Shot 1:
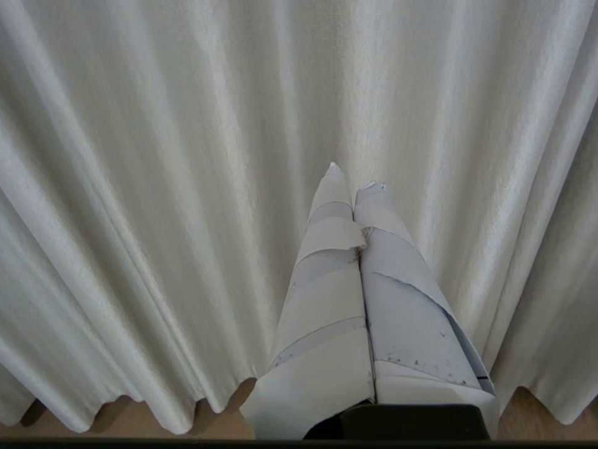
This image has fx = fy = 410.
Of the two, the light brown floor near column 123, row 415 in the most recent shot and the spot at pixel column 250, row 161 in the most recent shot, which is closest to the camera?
the spot at pixel column 250, row 161 in the most recent shot
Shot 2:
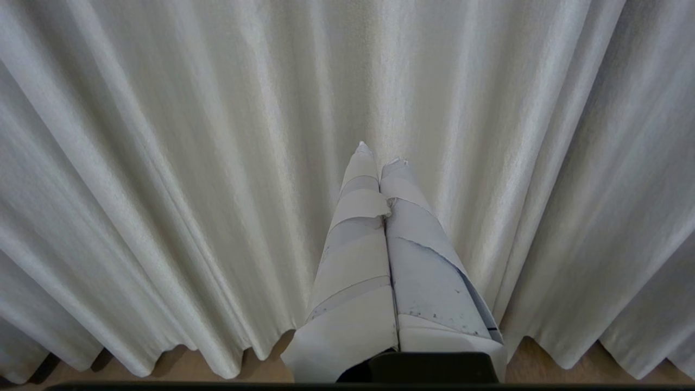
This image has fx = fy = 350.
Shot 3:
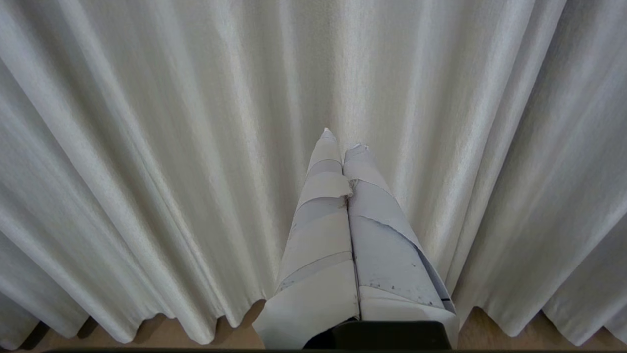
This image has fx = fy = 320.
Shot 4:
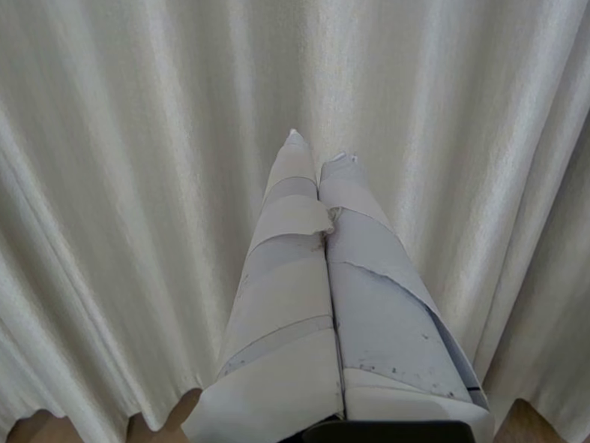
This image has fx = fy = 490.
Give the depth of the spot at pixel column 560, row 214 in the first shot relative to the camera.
roughly 22.4 in
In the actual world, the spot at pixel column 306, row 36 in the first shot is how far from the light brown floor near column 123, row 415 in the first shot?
roughly 46.0 in
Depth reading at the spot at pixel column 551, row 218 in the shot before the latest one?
roughly 27.5 in
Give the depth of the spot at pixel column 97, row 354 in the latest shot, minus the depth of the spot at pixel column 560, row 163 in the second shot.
14.2 in
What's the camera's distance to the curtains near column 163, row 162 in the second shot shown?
roughly 23.3 in
